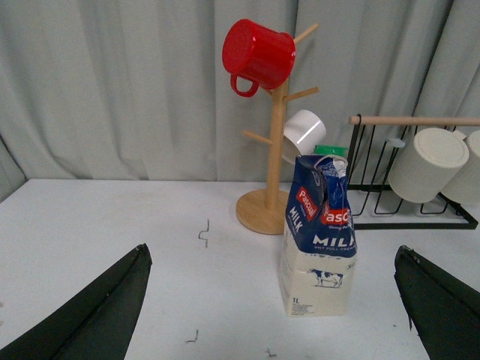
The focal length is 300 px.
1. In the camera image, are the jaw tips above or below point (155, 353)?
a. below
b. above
b
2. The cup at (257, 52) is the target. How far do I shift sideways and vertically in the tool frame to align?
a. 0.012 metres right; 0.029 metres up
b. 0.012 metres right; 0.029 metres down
a
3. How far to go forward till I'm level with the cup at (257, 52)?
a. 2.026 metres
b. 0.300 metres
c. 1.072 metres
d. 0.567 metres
b
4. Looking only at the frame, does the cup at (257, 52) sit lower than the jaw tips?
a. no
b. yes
a
